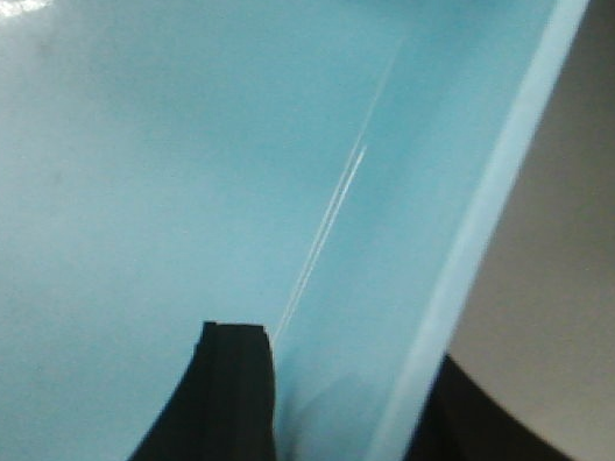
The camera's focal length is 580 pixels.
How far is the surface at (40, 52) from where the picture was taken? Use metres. 0.159 m.
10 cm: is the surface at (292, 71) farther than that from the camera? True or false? True
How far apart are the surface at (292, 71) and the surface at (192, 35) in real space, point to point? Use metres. roughly 0.031 m
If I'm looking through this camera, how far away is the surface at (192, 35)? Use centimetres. Close to 16.6 cm.
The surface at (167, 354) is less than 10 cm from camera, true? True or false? False
